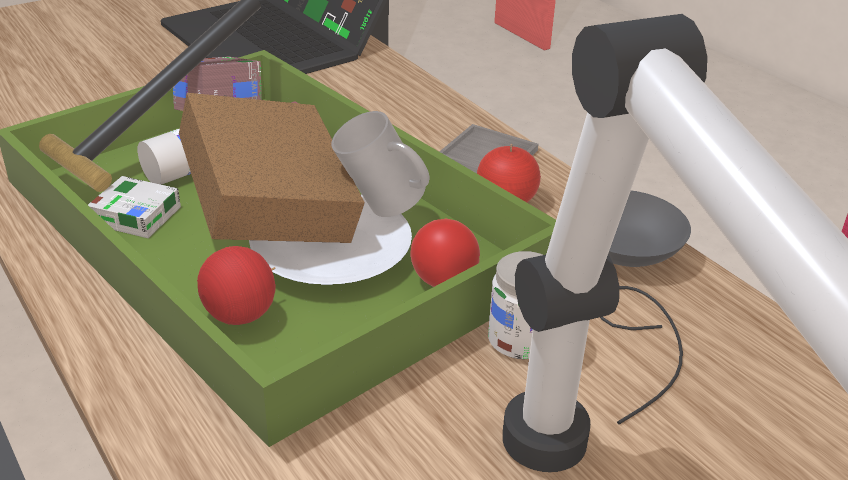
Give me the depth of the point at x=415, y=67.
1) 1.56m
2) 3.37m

1)

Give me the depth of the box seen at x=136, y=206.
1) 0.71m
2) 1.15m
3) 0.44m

2)

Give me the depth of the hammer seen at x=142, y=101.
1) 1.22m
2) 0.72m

1)

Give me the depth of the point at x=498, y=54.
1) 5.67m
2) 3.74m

2)

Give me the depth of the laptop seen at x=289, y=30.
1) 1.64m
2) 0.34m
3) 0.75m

1)

